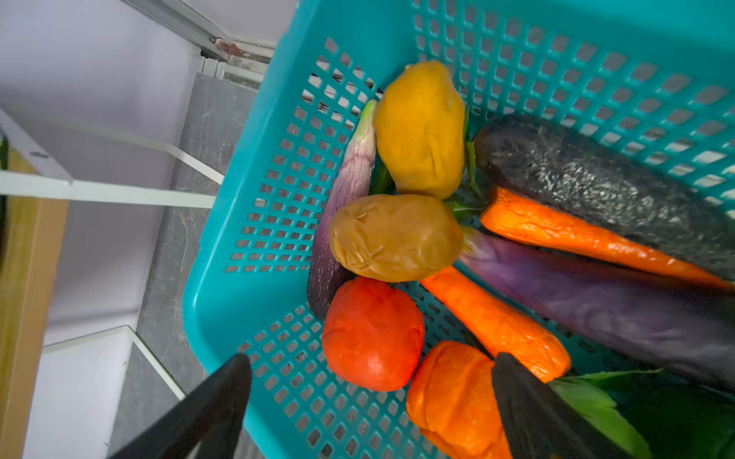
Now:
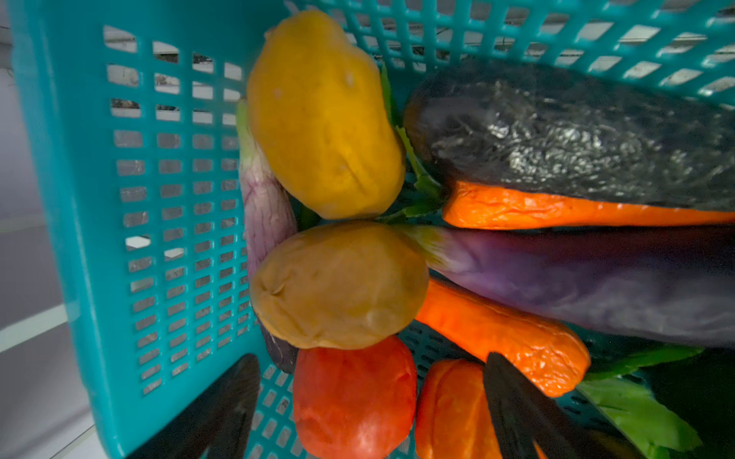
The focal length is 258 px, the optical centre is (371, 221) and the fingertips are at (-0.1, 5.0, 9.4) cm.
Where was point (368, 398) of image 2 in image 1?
[389, 326]
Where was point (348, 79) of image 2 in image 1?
[448, 103]
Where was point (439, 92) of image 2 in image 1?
[504, 124]
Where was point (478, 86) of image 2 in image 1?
[528, 126]
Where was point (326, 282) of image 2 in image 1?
[398, 216]
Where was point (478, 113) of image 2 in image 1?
[525, 141]
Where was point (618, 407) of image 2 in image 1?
[587, 414]
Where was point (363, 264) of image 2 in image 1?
[427, 211]
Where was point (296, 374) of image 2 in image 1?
[335, 300]
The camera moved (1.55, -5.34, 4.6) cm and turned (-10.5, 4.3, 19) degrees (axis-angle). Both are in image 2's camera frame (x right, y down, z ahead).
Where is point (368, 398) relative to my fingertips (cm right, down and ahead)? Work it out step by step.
Match in image 1: (389, 326)
Lens distortion: small
Corrected for the turn = (389, 326) rotated by (10.5, -4.3, -19) degrees = (393, 267)
Parallax in y = 267 - 398 = -131 px
Pixels from centre = 267 - 221 = 46 px
Depth = (focal length × move down - pixels from centre × move ahead) / parallax = (258 × (-5.34) - 46 × 4.6) / (-131) = (-1377.72 - 211.6) / (-131) = -1589.32 / (-131) = 12.1 cm
Right of the camera ≈ -0.1 cm
Down from the camera ≈ 7.8 cm
Offset = (right, down, depth) - fingertips = (-0.1, 7.8, 12.1) - (-0.1, 5.0, 9.4) = (0.0, 2.8, 2.7) cm
Is that point where the fingertips would close? no
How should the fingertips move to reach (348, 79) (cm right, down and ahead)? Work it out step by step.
Match in image 1: (448, 103)
Lens distortion: small
Corrected for the turn = (448, 103) rotated by (10.5, -4.3, -19) degrees = (381, 25)
Parallax in y = 25 - 79 = -54 px
Pixels from centre = 25 - 221 = -196 px
Depth = (focal length × move down - pixels from centre × move ahead) / parallax = (258 × (-5.34) - (-196) × 4.6) / (-54) = (-1377.72 - (-901.6)) / (-54) = -476.12 / (-54) = 8.8 cm
Right of the camera ≈ -0.8 cm
Down from the camera ≈ -4.6 cm
Offset = (right, down, depth) - fingertips = (-0.8, -4.6, 8.8) - (-0.1, 5.0, 9.4) = (-0.7, -9.6, -0.6) cm
Is that point where the fingertips would close? no
